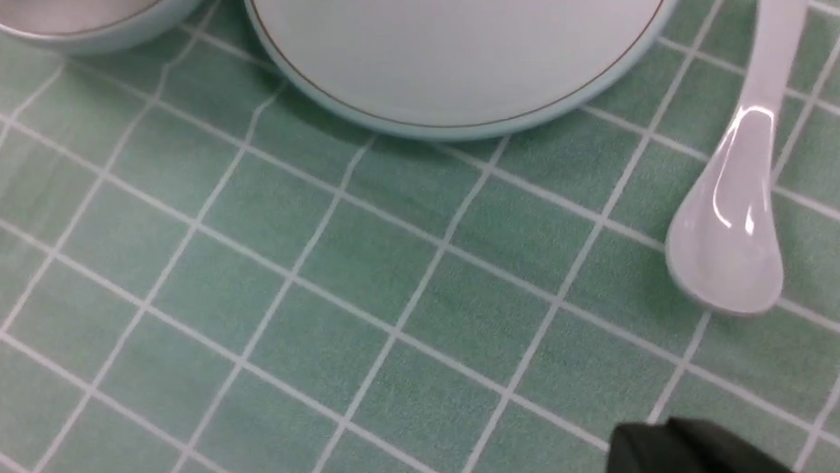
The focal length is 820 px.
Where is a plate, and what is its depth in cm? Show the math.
Location: (450, 33)
Edges: (259, 35), (656, 35)
Apparent span = 656 - 259 = 397 px
Actual span ≈ 16.0 cm
Depth = focal length * actual span / apparent span = 820 * 16.0 / 397 = 33.0 cm
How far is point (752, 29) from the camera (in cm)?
33.2
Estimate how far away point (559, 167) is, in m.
0.328
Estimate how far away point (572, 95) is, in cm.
31.8
